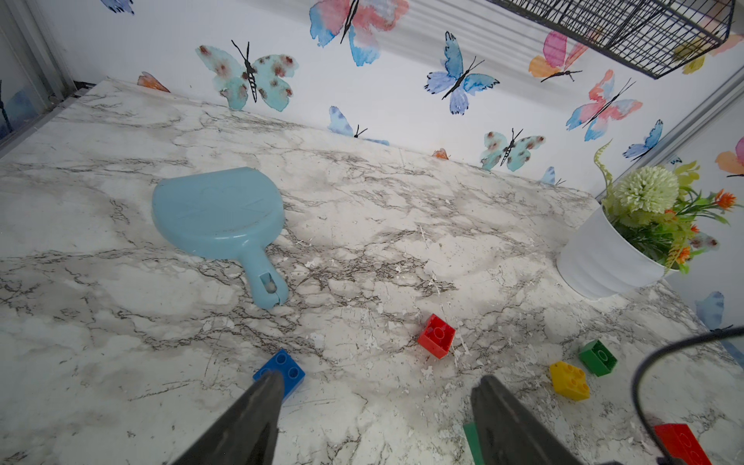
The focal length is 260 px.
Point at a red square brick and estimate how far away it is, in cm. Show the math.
Location: (438, 334)
Edges: (427, 350), (447, 323)
Span in pixels = sqrt((447 - 427)**2 + (350 - 323)**2) = 34 px
True span ~ 3.6 cm
Depth = focal length * true span / span in pixels = 260 * 3.6 / 34 = 27.5 cm
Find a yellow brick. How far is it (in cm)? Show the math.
Location: (569, 376)
Edges: (553, 385), (585, 376)
Span in pixels = sqrt((585 - 553)**2 + (385 - 376)**2) = 33 px
True span ~ 4.1 cm
Depth = focal length * true span / span in pixels = 260 * 4.1 / 33 = 32.3 cm
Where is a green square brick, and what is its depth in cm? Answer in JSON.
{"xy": [595, 355], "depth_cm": 34.2}
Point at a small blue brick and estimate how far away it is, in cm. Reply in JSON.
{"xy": [295, 378], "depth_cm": 22.6}
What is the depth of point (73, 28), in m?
0.37
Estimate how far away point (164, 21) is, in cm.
37.9
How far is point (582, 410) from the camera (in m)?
0.32
